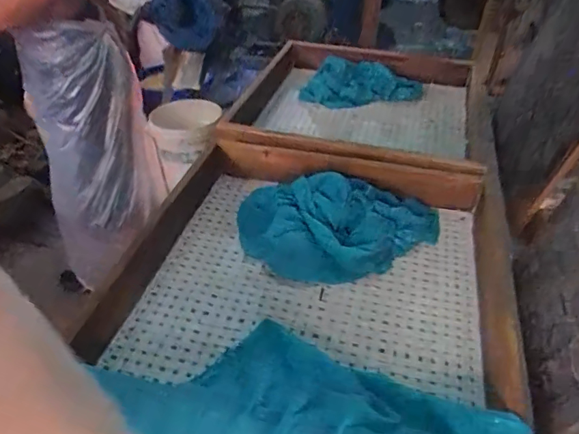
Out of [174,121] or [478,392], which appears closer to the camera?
[478,392]

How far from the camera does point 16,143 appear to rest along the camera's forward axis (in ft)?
7.601

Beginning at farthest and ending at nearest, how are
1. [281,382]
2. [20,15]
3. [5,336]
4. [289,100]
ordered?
[289,100], [20,15], [281,382], [5,336]

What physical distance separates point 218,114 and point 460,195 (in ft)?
4.447

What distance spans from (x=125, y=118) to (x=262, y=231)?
0.689m

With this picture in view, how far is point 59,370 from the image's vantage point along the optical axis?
1.096ft

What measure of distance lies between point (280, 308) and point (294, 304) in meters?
0.021

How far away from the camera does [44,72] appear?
105.2cm

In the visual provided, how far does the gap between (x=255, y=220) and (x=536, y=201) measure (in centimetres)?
48.3

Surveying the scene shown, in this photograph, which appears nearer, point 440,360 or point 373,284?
point 440,360

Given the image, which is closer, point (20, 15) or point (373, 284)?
point (373, 284)

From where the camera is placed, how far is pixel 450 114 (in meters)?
1.085

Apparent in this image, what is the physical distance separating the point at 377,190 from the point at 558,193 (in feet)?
0.955

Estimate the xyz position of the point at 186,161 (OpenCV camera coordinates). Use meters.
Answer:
(-0.428, -0.230, 1.963)

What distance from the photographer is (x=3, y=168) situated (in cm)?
203.1

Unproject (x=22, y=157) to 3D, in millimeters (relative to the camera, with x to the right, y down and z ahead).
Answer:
(-1269, -281, 2280)

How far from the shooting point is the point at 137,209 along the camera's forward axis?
4.370 ft

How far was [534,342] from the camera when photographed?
1.959 ft

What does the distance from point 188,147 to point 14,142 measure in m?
1.035

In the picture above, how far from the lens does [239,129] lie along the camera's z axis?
93.2 cm

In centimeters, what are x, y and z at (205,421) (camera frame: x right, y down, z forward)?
(-8.4, 20.4, 46.8)

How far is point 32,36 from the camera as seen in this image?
0.994 metres

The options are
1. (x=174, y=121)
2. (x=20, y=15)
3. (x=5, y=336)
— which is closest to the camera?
(x=5, y=336)
